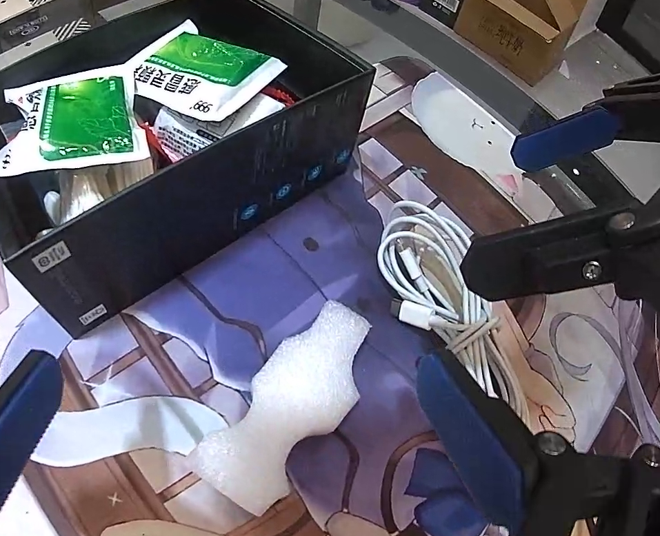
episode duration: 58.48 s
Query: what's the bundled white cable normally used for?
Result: Charging or connecting devices
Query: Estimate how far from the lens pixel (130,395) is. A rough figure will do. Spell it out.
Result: Sixteen centimetres
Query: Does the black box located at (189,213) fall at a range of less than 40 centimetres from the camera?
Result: Yes
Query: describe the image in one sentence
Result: Black and blue gripper fingers reach in over a table with an illustrated mat holding an open black box of green and white packets, a piece of white foam and a coiled white cable.
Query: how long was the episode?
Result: 58.48 s
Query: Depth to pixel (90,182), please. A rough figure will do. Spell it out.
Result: Fifteen centimetres
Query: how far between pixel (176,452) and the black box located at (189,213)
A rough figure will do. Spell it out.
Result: Ten centimetres
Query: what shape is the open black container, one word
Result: Rectangular
